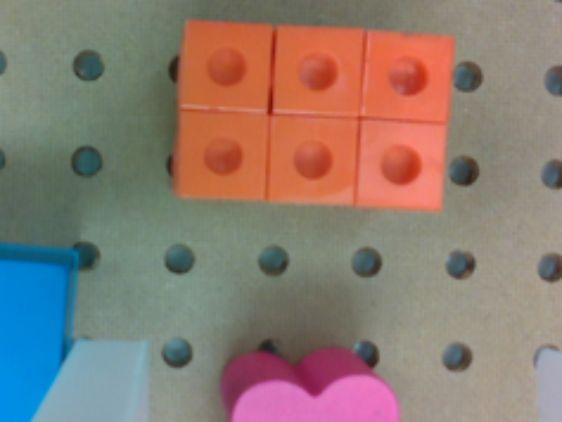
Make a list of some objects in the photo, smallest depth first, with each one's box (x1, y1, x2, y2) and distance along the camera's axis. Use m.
- orange cube: [178, 21, 273, 114]; 0.155 m
- orange cube: [173, 111, 268, 202]; 0.155 m
- orange cube: [273, 26, 365, 116]; 0.156 m
- orange cube: [268, 116, 358, 206]; 0.156 m
- orange cube: [363, 31, 455, 123]; 0.157 m
- orange cube: [356, 121, 448, 211]; 0.157 m

